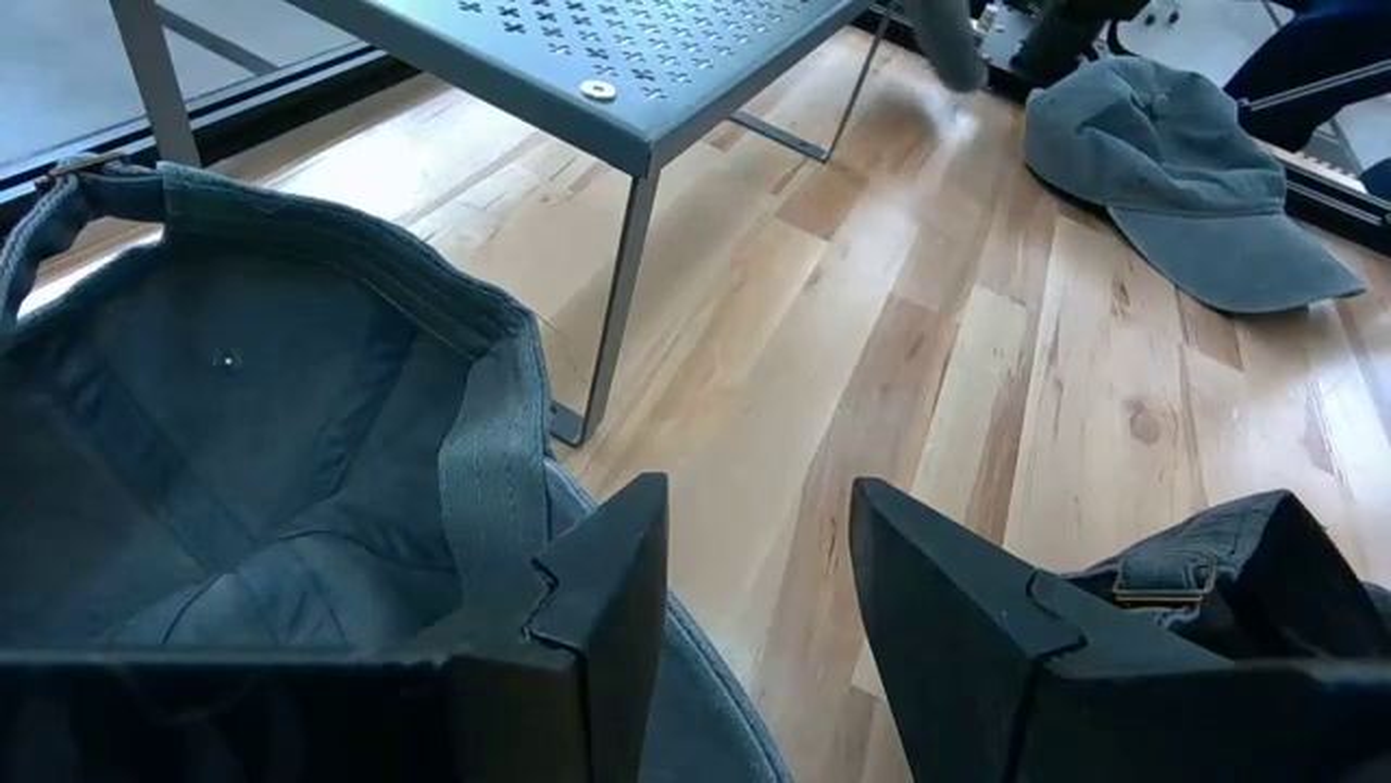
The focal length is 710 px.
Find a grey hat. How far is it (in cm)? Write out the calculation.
Pixel: (1137, 142)
Edge pixels: (1063, 80), (1334, 295)
Apparent size = √((1334 - 1063)² + (295 - 80)²) = 346 px
Real size ≈ 24.9 cm
Distance = focal length × real size / apparent size = 710 × 24.9 / 346 = 51.1 cm
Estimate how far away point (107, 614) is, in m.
0.197
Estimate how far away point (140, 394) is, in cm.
20.4
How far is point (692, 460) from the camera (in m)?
0.301
